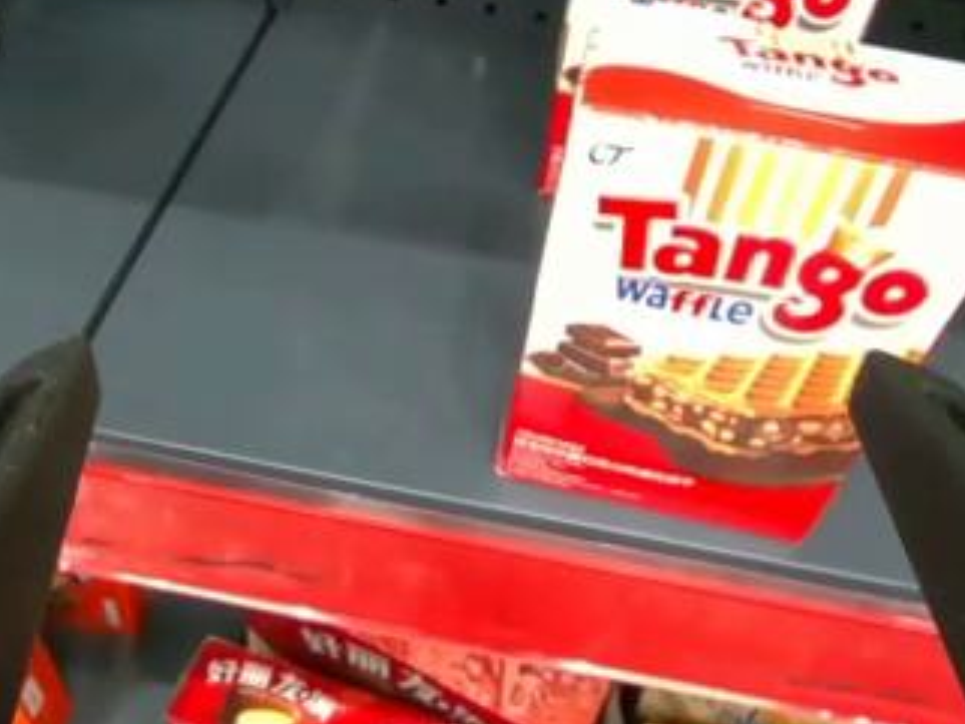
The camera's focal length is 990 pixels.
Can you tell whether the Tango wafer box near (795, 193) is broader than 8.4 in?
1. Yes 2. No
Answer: 2. No
